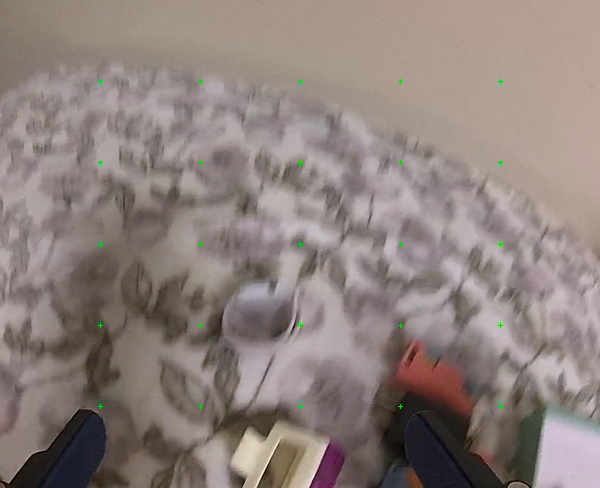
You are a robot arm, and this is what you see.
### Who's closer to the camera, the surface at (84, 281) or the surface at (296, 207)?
the surface at (84, 281)

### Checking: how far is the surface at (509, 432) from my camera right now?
23 centimetres

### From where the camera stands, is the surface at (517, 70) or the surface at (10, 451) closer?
the surface at (10, 451)

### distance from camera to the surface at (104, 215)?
31 centimetres

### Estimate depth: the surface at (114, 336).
23 centimetres

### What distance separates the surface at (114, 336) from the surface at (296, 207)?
20 centimetres

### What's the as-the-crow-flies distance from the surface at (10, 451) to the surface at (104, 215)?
22 centimetres

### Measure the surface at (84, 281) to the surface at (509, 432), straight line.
37 centimetres

